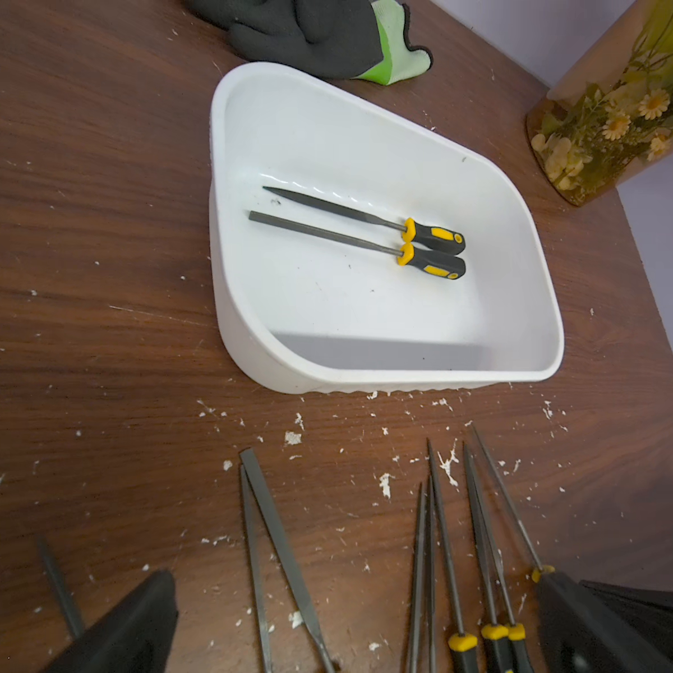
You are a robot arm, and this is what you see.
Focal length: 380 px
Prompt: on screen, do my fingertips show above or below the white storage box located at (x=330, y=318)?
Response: Below.

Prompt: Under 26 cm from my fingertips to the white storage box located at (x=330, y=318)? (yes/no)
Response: Yes.

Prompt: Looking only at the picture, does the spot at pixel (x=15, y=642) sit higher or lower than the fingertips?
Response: Lower.

